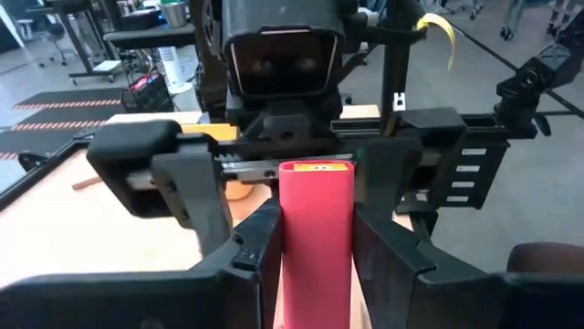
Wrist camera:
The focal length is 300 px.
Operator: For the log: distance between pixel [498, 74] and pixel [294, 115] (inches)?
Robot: Approx. 142.5 inches.
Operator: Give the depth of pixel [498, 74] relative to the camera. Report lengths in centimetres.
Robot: Approx. 297.3 centimetres.
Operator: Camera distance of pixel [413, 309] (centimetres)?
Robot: Approx. 6.2 centimetres.
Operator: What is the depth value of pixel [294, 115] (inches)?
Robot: Approx. 6.0 inches.
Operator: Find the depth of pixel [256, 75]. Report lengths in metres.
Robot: Approx. 0.141 metres.
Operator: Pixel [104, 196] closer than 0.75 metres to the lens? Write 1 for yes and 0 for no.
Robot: 1
